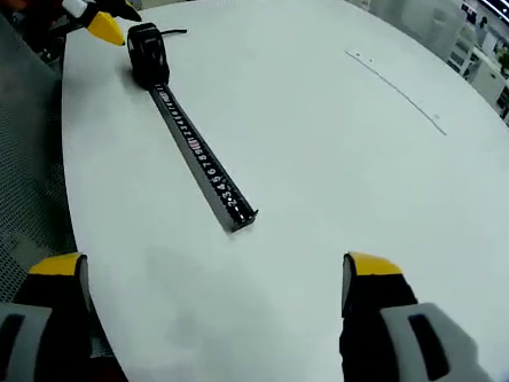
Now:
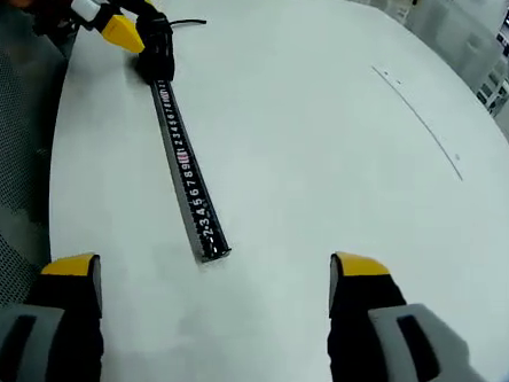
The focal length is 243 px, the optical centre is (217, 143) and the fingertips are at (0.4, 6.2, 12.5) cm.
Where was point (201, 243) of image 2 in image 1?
[228, 214]
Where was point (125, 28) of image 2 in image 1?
[110, 26]
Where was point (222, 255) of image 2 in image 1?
[249, 221]
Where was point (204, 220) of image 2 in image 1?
[226, 193]
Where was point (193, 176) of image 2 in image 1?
[207, 158]
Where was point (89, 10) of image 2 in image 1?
[78, 7]
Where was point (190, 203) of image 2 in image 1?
[210, 181]
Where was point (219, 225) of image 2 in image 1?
[241, 194]
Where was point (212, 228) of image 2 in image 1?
[235, 199]
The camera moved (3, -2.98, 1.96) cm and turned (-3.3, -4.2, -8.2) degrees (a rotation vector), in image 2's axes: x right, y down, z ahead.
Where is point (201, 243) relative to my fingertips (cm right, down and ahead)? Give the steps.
In image 1: (228, 214)
Lens distortion: too large to triangulate
Depth by eye ≈ 18.4 cm
Right of the camera ≈ -1.3 cm
Down from the camera ≈ 8.1 cm
From the fingertips = (right, down, depth) − fingertips = (-1.3, 8.1, 18.4) − (0.4, 6.2, 12.5) = (-1.7, 1.9, 5.9) cm
Between the fingers? no
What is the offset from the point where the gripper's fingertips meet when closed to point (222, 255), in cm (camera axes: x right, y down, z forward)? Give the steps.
In image 1: (249, 221)
Lens distortion: too large to triangulate
Depth by eye ≈ 18.8 cm
Right of the camera ≈ 0.4 cm
Down from the camera ≈ 9.4 cm
From the fingertips = (right, down, depth) − fingertips = (0.4, 9.4, 18.8) − (0.4, 6.2, 12.5) = (0.0, 3.2, 6.3) cm
Between the fingers? no
